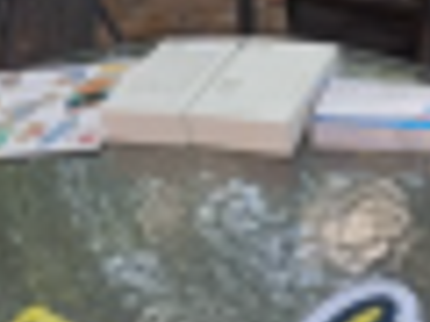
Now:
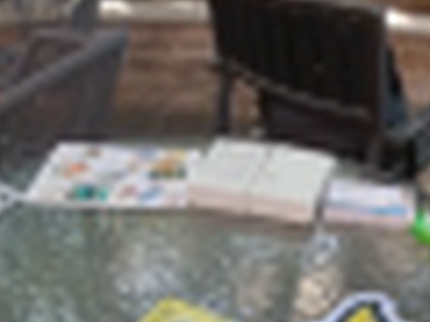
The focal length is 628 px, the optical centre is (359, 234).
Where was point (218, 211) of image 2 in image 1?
[153, 146]
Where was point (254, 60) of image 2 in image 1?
out of view
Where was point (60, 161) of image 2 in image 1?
out of view
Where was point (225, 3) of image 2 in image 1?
out of view
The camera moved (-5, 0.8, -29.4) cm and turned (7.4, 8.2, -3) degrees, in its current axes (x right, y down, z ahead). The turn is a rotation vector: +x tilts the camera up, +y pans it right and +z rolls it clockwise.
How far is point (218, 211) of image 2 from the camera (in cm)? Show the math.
Match in image 1: (153, 146)
Lens distortion: too large to triangulate
Depth by eye ≈ 70.8 cm
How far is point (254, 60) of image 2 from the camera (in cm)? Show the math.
Match in image 1: out of view, so can't triangulate
Depth by eye ≈ 130.4 cm
